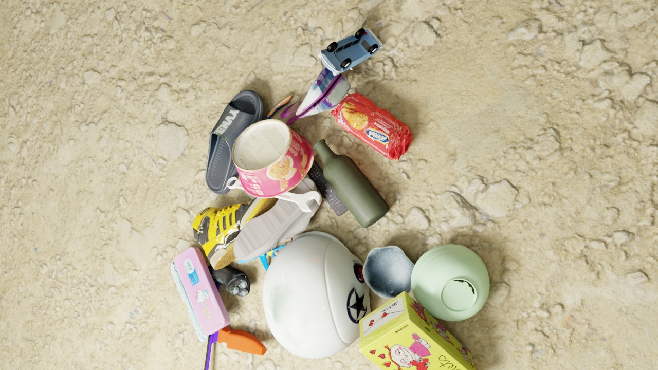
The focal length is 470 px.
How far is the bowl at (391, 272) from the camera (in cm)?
96.9
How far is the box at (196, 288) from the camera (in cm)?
116.1
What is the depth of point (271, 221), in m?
0.990
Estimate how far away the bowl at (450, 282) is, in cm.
88.6
